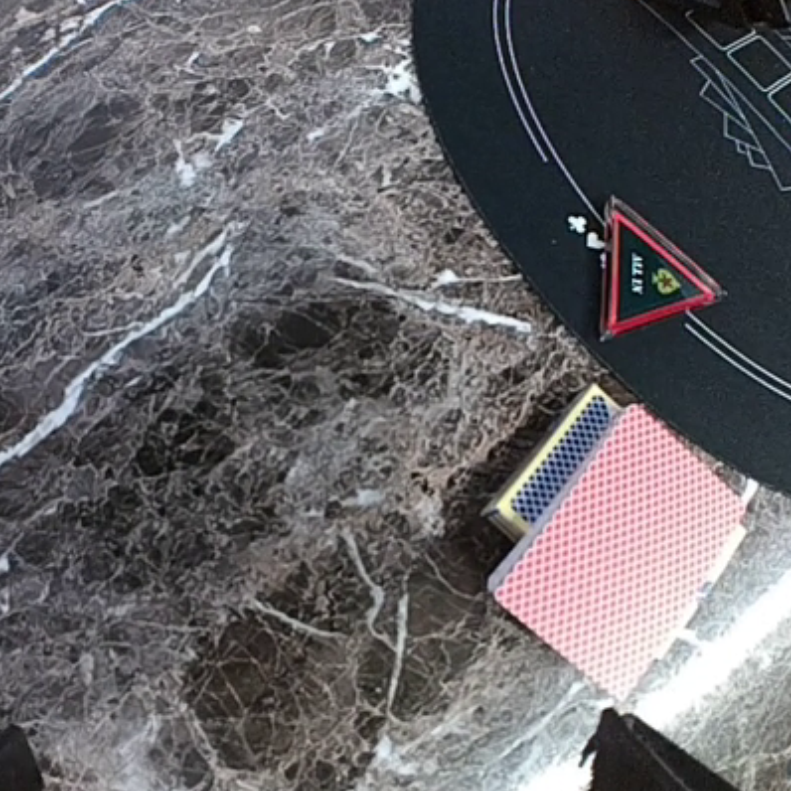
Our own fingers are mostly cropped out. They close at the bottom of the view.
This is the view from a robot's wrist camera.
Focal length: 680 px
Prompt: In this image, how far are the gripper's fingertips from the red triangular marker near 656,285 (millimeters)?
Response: 262 millimeters away.

